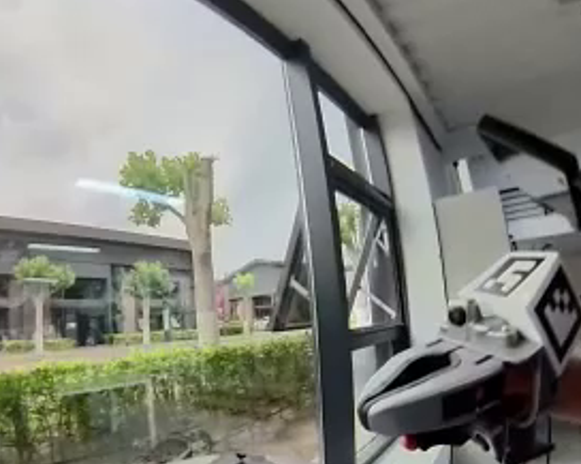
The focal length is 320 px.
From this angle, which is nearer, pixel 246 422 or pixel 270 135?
pixel 246 422

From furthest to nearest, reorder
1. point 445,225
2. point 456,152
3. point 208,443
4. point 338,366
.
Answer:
1. point 456,152
2. point 445,225
3. point 338,366
4. point 208,443

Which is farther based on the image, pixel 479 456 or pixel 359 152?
pixel 359 152

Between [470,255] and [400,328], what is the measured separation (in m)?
0.566

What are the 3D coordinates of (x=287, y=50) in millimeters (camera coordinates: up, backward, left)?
(867, -1504, -4)

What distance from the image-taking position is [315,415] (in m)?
1.159

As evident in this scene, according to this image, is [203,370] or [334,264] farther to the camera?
[334,264]

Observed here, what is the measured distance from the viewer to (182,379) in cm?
79.5

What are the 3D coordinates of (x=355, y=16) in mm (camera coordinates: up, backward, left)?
(1067, -1521, -341)

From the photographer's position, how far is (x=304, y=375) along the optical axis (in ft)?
3.900

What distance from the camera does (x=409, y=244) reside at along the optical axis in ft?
6.334

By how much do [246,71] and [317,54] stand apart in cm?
50.3

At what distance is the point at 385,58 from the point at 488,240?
1159 millimetres

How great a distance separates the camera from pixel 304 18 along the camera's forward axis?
141.1cm

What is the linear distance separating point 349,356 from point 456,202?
1.195m

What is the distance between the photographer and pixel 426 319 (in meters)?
1.776

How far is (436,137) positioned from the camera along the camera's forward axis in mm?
2778

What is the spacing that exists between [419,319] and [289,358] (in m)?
0.995

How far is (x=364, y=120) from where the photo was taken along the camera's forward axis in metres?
2.173

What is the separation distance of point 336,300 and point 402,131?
1378 millimetres

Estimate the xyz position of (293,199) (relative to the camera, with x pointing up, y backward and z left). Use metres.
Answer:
(0.137, -1.403, -0.015)

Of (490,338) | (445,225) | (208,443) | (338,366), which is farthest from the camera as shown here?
(445,225)

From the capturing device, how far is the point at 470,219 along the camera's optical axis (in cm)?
177.8
